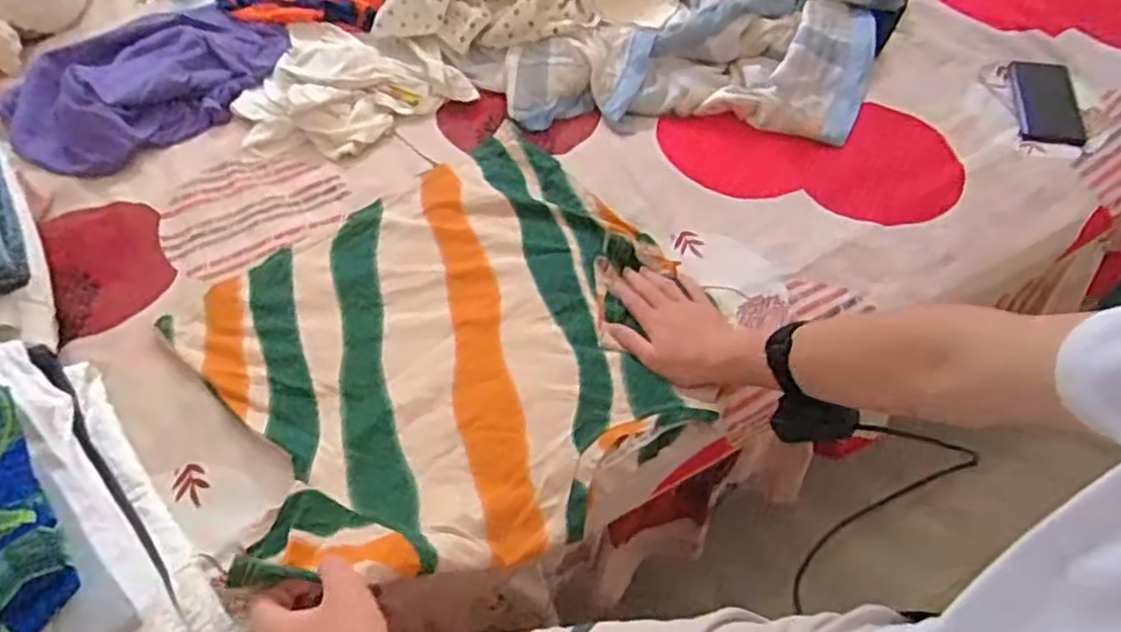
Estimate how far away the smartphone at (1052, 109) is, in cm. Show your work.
Edge pixels: (1047, 63), (1048, 144)
True size parallel to the image plane ≈ 11.0 cm
Size in pixels = √((1048 − 1047)² + (144 − 63)²) = 81 px
Focal length ≈ 750 px
Depth = focal length × true size ÷ size in pixels = 750 × 11.0 ÷ 81 = 101.9 cm
